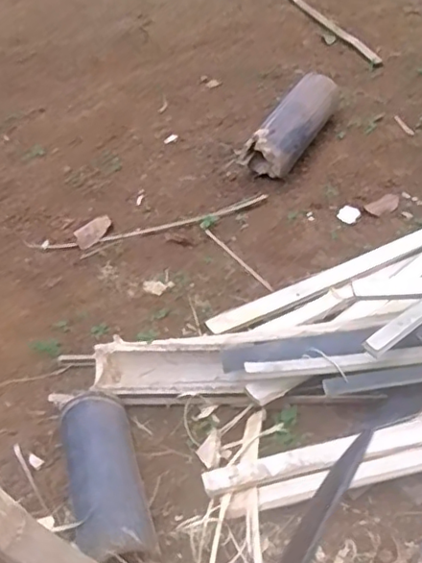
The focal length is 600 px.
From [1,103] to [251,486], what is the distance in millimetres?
1256

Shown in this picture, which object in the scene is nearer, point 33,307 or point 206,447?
point 206,447

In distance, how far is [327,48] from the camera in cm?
164.8

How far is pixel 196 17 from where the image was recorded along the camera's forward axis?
1.90 metres

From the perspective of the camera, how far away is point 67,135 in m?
1.47

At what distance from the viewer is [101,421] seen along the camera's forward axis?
81.0 cm

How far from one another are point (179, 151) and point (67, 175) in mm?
255

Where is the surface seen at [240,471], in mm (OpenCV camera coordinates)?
(37, 242, 750)

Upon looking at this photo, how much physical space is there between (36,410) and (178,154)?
70.9 centimetres

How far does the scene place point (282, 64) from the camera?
1604 millimetres

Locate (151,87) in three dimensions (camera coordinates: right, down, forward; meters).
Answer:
(-0.156, -0.504, 1.602)

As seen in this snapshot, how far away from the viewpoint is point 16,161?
1407 millimetres

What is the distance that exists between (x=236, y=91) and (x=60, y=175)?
1.667ft

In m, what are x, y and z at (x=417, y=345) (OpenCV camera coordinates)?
(0.289, 0.089, 0.820)

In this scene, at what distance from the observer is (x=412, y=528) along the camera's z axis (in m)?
0.73

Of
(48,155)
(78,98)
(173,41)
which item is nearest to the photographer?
(48,155)

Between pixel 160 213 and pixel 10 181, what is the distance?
0.36 m

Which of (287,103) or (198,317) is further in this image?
(287,103)

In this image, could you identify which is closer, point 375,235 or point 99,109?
point 375,235

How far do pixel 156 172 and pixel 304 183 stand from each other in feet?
1.07

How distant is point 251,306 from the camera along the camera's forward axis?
100.3 centimetres

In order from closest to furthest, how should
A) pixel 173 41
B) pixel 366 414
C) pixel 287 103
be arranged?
1. pixel 366 414
2. pixel 287 103
3. pixel 173 41

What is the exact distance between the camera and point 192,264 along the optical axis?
112.4 cm
